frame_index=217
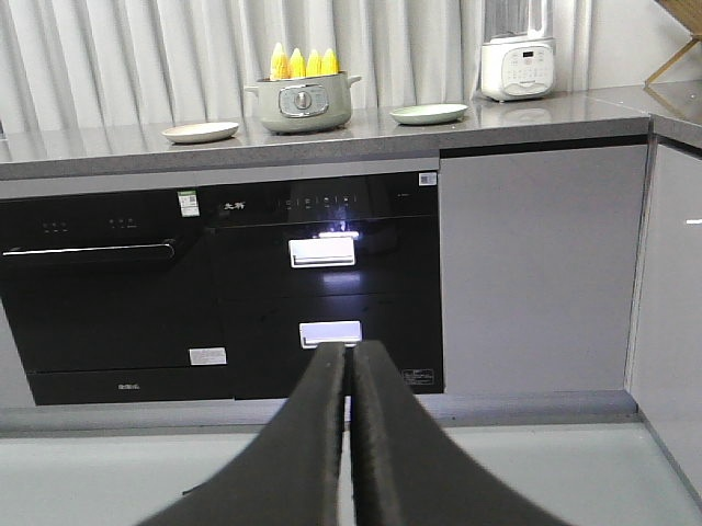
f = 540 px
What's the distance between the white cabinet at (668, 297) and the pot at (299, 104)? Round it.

About 0.9m.

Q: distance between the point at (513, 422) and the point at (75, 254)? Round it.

About 1.2m.

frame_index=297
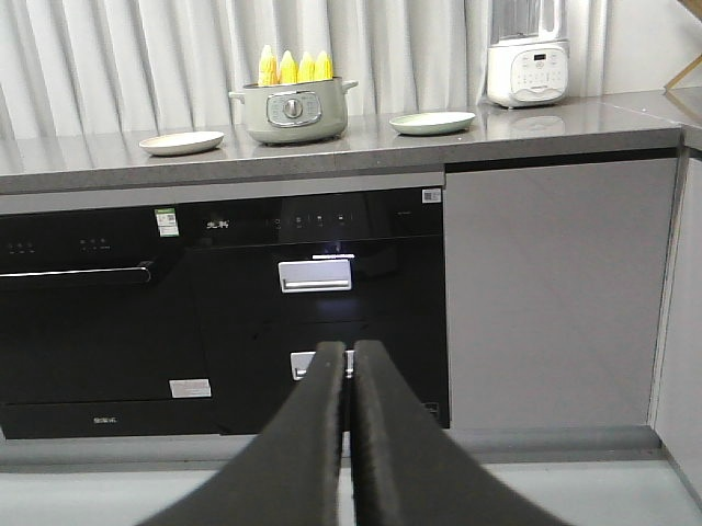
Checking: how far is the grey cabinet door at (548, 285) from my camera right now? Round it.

About 1.2m.

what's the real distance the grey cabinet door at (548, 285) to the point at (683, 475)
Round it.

About 0.5m.

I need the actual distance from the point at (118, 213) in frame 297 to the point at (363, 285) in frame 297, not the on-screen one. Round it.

About 0.6m.

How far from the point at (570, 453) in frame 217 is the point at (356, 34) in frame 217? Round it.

About 1.4m.

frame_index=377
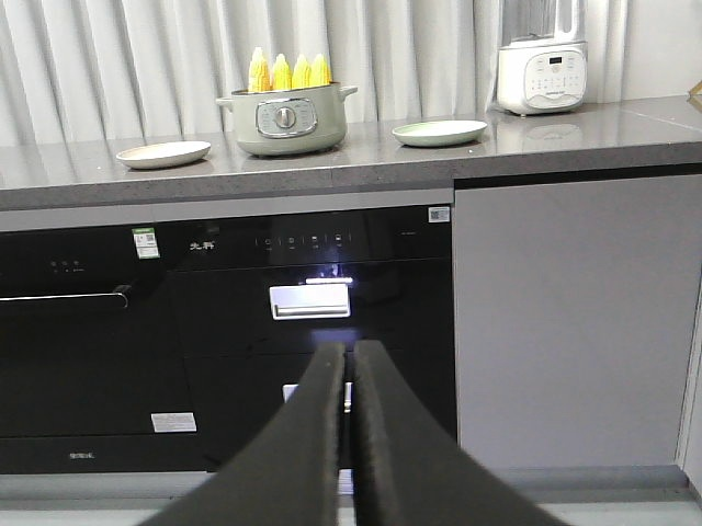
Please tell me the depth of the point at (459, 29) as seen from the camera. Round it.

About 1.5m.

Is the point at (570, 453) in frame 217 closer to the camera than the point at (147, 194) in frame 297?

No.

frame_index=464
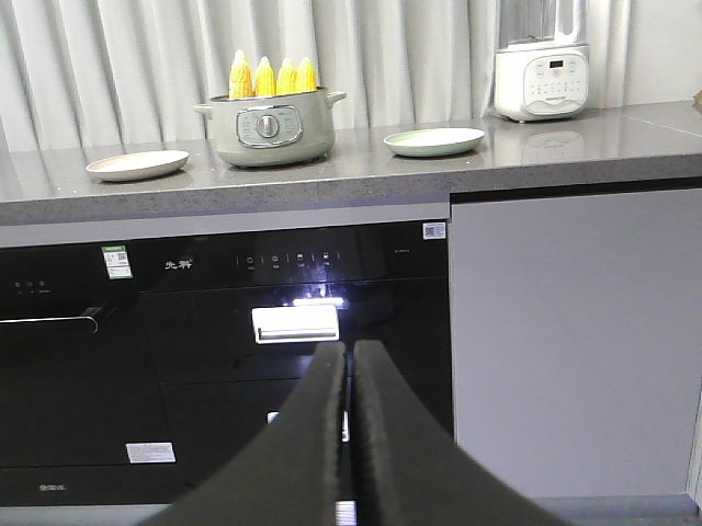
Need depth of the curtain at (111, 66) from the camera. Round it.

About 1.5m.

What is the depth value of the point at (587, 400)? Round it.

About 1.1m.

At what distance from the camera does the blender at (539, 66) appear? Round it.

About 1.3m.

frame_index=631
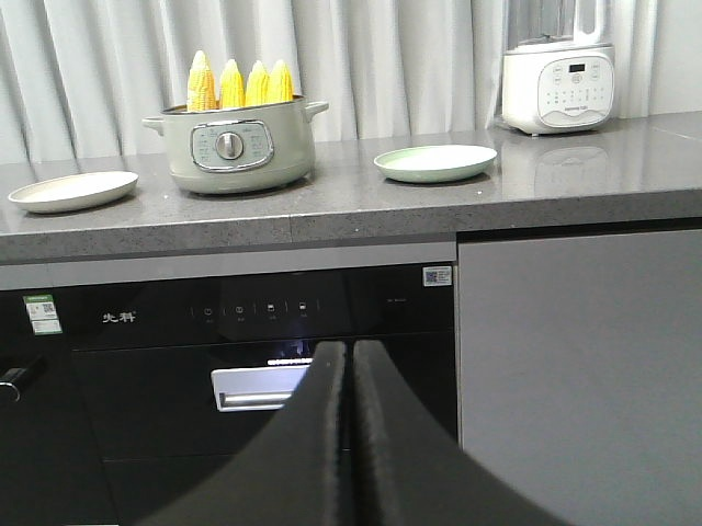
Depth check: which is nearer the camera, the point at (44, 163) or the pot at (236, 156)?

The pot at (236, 156).

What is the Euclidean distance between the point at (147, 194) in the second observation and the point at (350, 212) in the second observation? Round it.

About 0.4m.

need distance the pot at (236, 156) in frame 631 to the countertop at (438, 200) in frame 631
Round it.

About 0.3m.

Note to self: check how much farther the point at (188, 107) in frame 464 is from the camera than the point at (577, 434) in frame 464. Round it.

About 0.5m.

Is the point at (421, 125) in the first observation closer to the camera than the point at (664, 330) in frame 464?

No.

